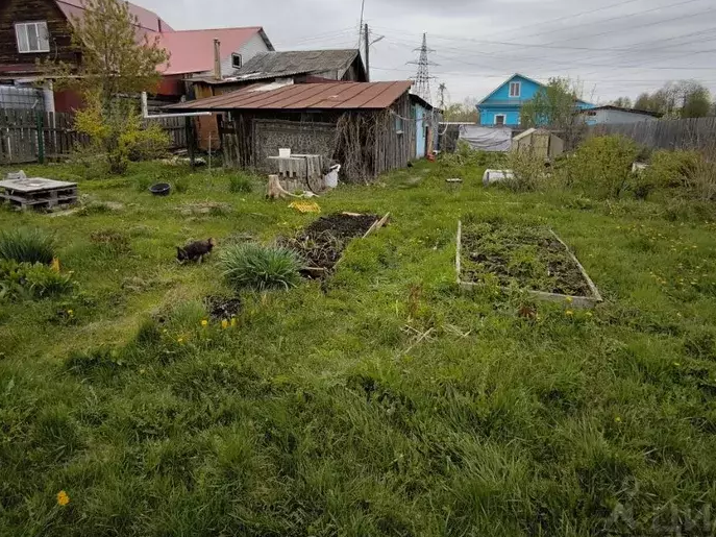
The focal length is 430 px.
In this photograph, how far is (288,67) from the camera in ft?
70.0

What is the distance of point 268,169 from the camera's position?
1296cm

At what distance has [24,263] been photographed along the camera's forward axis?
4.37 metres

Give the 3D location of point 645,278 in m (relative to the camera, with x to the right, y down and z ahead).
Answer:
(3.12, 0.08, 4.83)

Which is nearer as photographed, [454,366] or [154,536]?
[154,536]

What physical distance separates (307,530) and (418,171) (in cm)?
1369

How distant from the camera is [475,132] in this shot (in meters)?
26.6

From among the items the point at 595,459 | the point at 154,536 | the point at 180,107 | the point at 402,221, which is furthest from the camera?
the point at 180,107

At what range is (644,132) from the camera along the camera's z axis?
53.1ft

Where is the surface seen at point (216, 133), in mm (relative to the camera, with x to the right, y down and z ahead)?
(-6329, -6050, 18630)

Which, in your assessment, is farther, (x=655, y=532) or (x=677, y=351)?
(x=677, y=351)

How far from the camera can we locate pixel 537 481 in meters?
2.27

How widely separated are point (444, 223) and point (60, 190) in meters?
7.03

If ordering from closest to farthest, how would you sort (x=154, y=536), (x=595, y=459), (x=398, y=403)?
1. (x=154, y=536)
2. (x=595, y=459)
3. (x=398, y=403)

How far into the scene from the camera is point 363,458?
96.7 inches

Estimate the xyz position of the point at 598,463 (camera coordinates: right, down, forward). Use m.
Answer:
(1.23, 0.98, 2.37)

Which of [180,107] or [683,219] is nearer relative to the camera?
[683,219]

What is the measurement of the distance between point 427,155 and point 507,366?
1848cm

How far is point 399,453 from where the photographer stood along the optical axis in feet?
8.08

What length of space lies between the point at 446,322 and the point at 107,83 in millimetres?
14094

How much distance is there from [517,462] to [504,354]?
43.0 inches

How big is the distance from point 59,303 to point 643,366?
4855 millimetres

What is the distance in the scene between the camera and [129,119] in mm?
11634
